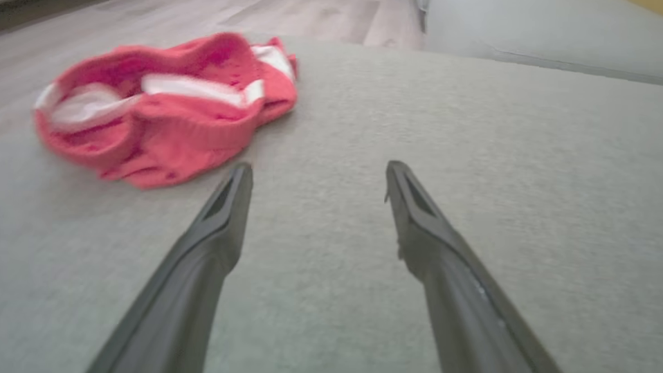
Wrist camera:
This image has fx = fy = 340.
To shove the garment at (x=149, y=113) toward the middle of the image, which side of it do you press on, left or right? left
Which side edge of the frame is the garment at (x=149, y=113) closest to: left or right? left
